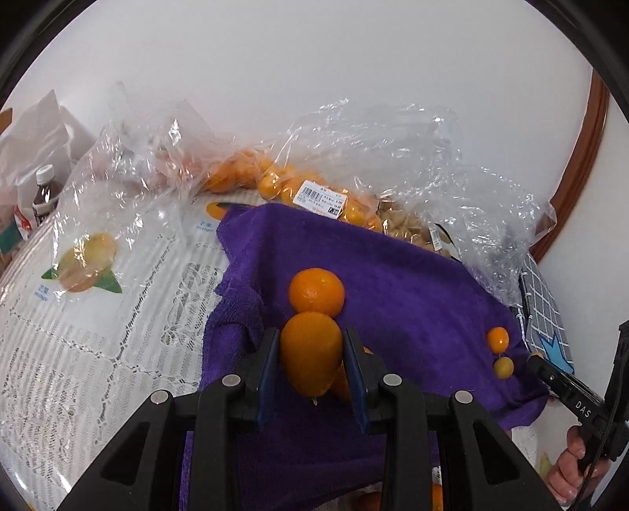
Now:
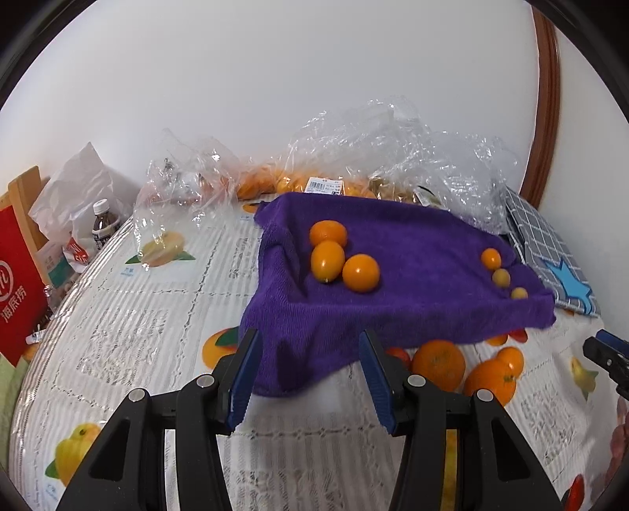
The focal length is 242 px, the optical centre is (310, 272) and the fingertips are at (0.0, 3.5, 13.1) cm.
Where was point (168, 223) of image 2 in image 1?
[100, 221]
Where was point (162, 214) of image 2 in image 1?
[93, 209]
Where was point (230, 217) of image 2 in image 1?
[186, 220]
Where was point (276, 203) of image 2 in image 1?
[252, 216]
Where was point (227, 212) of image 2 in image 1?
[183, 211]
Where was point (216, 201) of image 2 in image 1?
[168, 197]
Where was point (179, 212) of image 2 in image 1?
[115, 207]
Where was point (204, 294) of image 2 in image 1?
[124, 367]
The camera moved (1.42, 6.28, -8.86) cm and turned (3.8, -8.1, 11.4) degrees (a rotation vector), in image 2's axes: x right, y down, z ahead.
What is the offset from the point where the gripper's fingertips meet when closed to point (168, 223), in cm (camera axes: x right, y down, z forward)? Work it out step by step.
In image 1: (100, 221)
Lens distortion: too large to triangulate
Estimated depth ~ 25.3 cm
Right of the camera ~ -17.2 cm
Down from the camera ~ -5.9 cm
From the fingertips = (right, down, depth) - fingertips = (-17.2, -5.9, 25.3) - (0.0, 3.5, 13.1) = (-17.2, -9.4, 12.2) cm
Between the fingers? no
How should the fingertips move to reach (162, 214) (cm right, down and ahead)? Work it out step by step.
In image 1: (93, 209)
Lens distortion: too large to triangulate
Estimated depth ~ 24.9 cm
Right of the camera ~ -18.1 cm
Down from the camera ~ -7.1 cm
From the fingertips = (right, down, depth) - fingertips = (-18.1, -7.1, 24.9) - (0.0, 3.5, 13.1) = (-18.1, -10.6, 11.8) cm
Between the fingers? no
